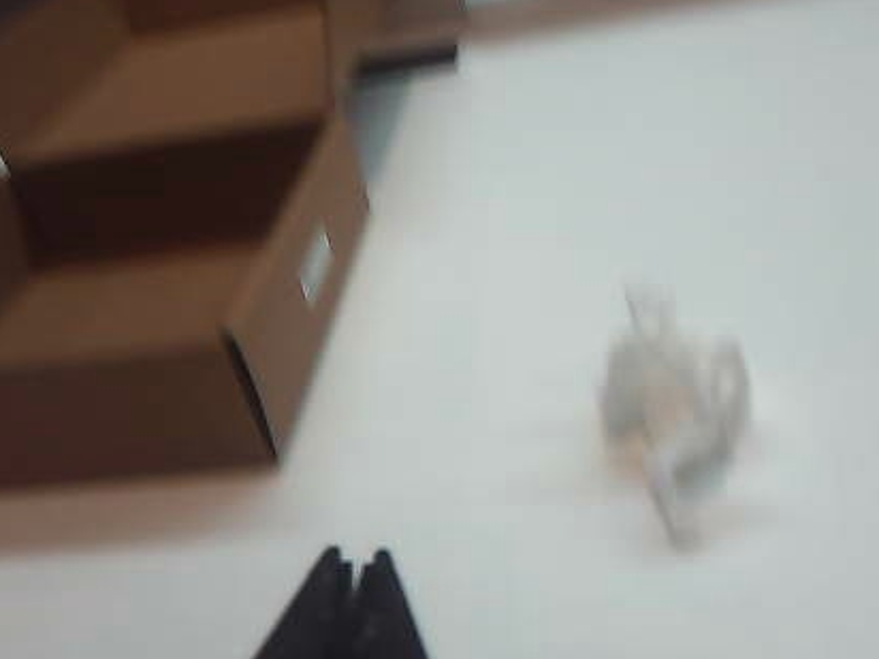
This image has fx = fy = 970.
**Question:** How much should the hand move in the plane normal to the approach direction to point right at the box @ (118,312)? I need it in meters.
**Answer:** 0.165 meters left and 0.218 meters down

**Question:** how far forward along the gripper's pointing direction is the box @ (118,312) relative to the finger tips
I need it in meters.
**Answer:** about 0.326 meters

